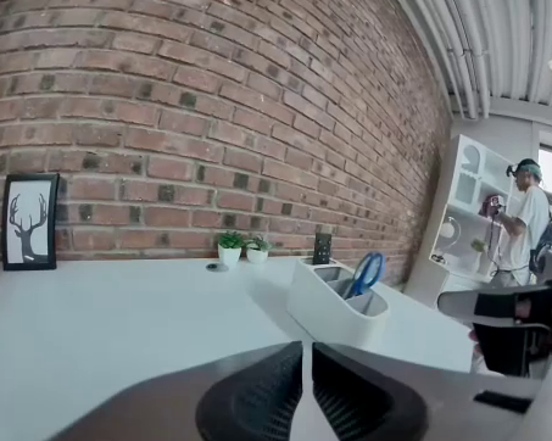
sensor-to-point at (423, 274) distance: 1.304 meters
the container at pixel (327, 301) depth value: 0.238 meters
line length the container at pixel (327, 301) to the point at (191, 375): 0.217 meters
